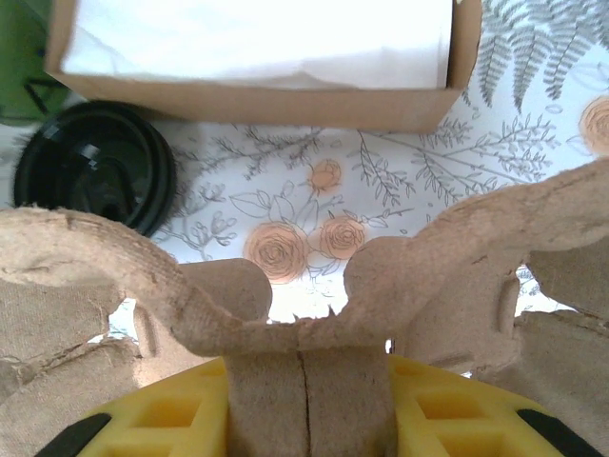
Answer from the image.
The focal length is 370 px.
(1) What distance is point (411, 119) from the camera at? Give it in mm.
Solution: about 206 millimeters
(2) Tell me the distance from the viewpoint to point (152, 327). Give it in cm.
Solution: about 10.3 centimeters
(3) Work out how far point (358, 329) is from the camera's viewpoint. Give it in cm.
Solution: about 6.3 centimeters
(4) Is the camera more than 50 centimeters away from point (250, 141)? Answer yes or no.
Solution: no
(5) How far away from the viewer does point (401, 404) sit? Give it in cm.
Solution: about 6.5 centimeters
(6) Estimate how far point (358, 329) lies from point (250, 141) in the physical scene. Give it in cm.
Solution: about 19.0 centimeters
